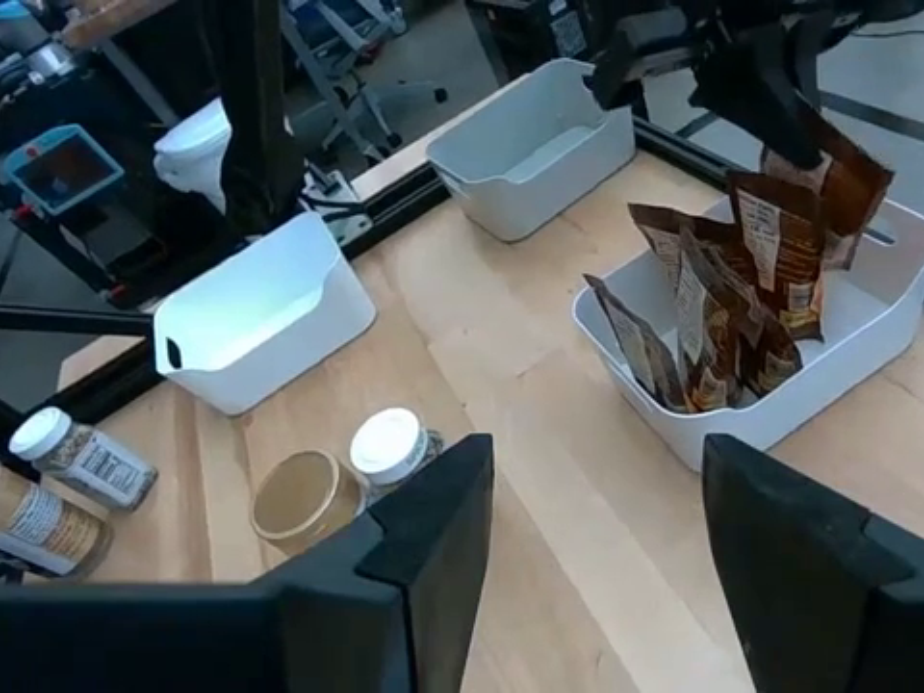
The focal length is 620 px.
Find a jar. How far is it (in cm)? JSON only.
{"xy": [70, 451], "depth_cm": 51.6}
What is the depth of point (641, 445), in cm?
42.2
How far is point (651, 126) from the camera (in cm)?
64.3
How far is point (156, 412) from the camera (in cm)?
66.0
